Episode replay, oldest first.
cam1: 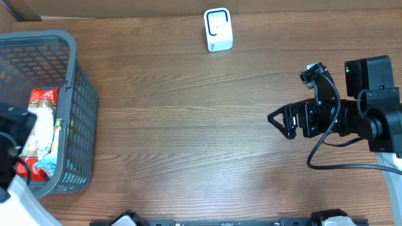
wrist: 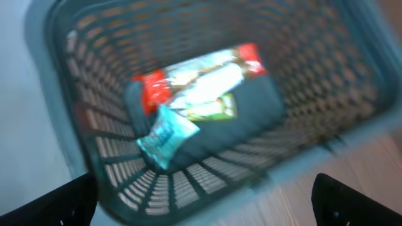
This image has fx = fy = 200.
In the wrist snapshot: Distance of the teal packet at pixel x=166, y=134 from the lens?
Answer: 385 mm or so.
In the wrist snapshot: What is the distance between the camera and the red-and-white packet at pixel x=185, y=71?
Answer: The red-and-white packet at pixel x=185, y=71 sits about 452 mm away.
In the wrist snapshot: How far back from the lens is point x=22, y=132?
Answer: Looks like 428 mm.
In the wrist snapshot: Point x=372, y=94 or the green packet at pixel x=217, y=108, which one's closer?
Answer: Going with point x=372, y=94.
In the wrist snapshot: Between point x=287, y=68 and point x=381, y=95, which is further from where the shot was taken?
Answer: That's point x=287, y=68.
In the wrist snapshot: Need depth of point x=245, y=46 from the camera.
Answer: 488 mm from the camera.
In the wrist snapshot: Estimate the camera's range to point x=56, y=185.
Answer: Roughly 417 mm.
